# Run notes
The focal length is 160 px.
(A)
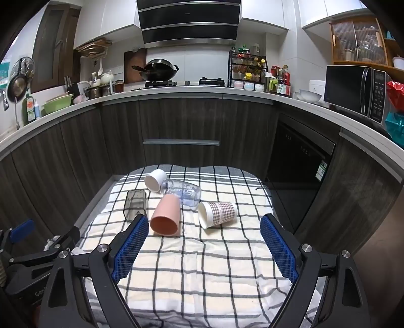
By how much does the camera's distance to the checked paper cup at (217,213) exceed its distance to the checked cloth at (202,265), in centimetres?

approx. 7 centimeters

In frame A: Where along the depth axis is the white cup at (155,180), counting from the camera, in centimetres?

approx. 50 centimeters

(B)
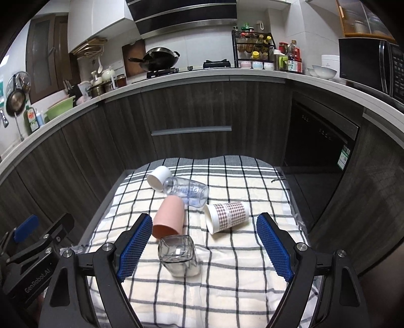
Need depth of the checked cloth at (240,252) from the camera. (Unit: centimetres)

approx. 31 centimeters

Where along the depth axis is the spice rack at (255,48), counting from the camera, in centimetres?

approx. 93 centimeters

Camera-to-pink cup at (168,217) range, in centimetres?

approx. 33 centimeters

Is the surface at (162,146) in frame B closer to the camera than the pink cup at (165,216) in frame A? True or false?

false

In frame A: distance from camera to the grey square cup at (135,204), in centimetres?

approx. 46 centimeters

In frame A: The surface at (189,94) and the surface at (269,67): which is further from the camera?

the surface at (269,67)

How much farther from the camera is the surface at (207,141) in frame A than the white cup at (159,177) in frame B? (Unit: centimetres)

67 centimeters

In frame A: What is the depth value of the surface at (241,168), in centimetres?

approx. 123 centimeters

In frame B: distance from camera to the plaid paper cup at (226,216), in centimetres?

approx. 33 centimeters

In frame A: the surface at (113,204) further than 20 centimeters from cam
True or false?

true

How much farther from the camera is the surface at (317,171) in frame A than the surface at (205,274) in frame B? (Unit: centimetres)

27 centimeters

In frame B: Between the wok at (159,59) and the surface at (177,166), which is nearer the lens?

the surface at (177,166)

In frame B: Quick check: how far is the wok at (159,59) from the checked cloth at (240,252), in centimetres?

approx. 125 centimeters

